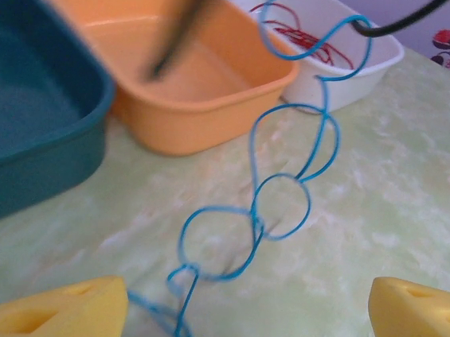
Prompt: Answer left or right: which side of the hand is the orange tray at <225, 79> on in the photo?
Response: left

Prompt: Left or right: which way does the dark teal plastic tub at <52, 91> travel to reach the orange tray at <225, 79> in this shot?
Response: right

